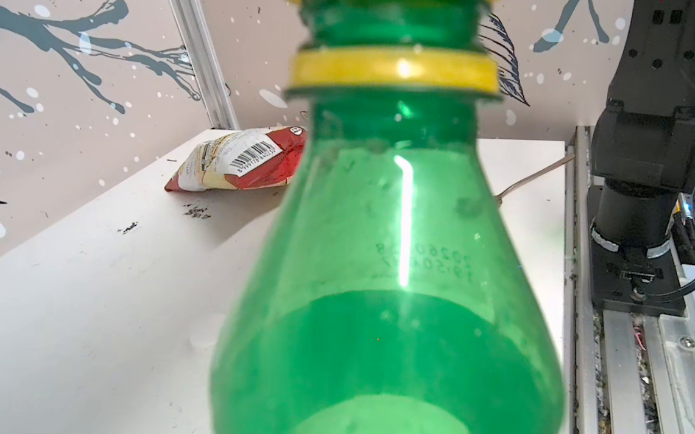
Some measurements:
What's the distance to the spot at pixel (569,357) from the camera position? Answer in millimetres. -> 317 millimetres
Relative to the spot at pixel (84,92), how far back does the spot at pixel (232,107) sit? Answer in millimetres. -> 232 millimetres
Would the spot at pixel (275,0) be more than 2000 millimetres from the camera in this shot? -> no
